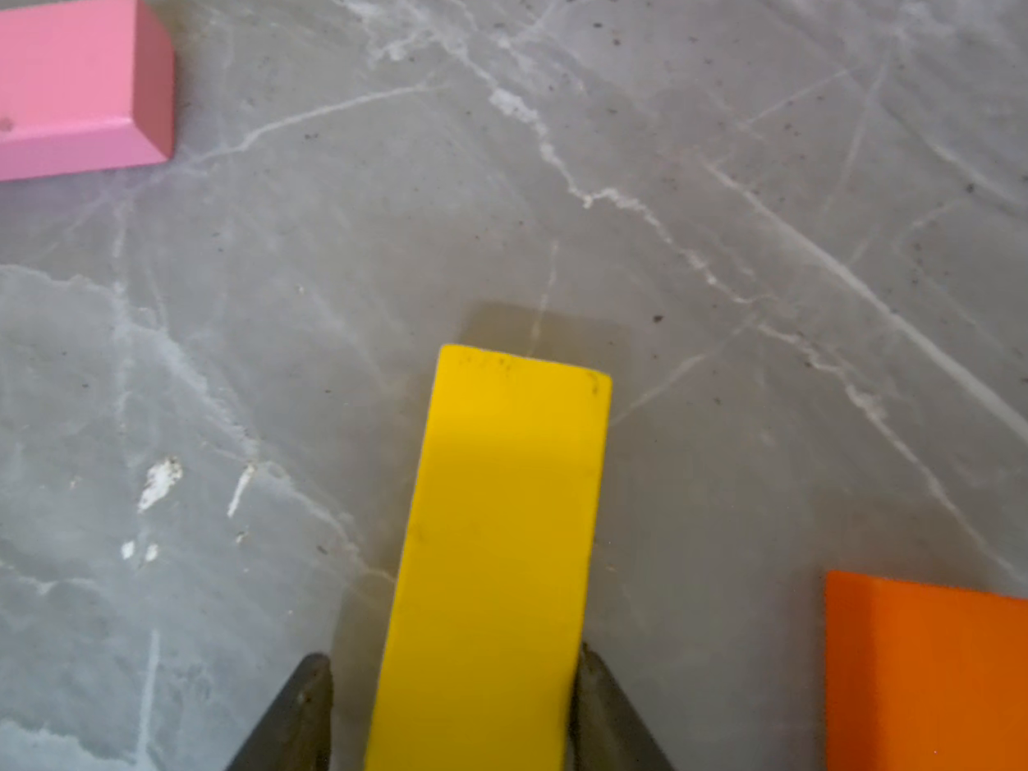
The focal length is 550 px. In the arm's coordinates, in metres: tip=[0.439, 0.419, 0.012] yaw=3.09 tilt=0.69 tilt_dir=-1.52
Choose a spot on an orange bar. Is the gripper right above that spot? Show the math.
Orange bar: at (955, 718)
Where the gripper would land: (439, 686)
Error right in the picture ≈ 0.073 m
Error up in the picture ≈ 0.002 m
Picture right, in the arm's axes = (cos(yaw), sin(yaw)) = (cos(3.09), sin(3.09)) = (-0.999, 0.052)
Picture up, in the arm's axes = (-sin(yaw), cos(yaw)) = (-0.052, -0.999)
Move = error right · picture right + error up · picture up = 0.073 · (-0.999, 0.052) + 0.002 · (-0.052, -0.999) = (-0.073, 0.002) m
New position = tip + move = (0.439, 0.419) + (-0.073, 0.002) = (0.366, 0.421) m
Distance to move = √((-0.073)² + 0.002²) = 0.073 m
Lined up (within 0.02 m)? 0.073 ≥ 0.02, so no
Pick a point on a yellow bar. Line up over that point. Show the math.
Yellow bar: at (502, 514)
Where the gripper would land: (439, 686)
Error right in the picture ≈ 0.011 m
Error up in the picture ≈ 0.028 m
Picture right, in the arm's axes = (cos(yaw), sin(yaw)) = (cos(3.09), sin(3.09)) = (-0.999, 0.052)
Picture up, in the arm's axes = (-sin(yaw), cos(yaw)) = (-0.052, -0.999)
Move = error right · picture right + error up · picture up = 0.011 · (-0.999, 0.052) + 0.028 · (-0.052, -0.999) = (-0.012, -0.027) m
New position = tip + move = (0.439, 0.419) + (-0.012, -0.027) = (0.427, 0.392) m
Distance to move = √((-0.012)² + (-0.027)²) = 0.030 m
Already lined up (within 0.02 m)? 0.030 ≥ 0.02, so no
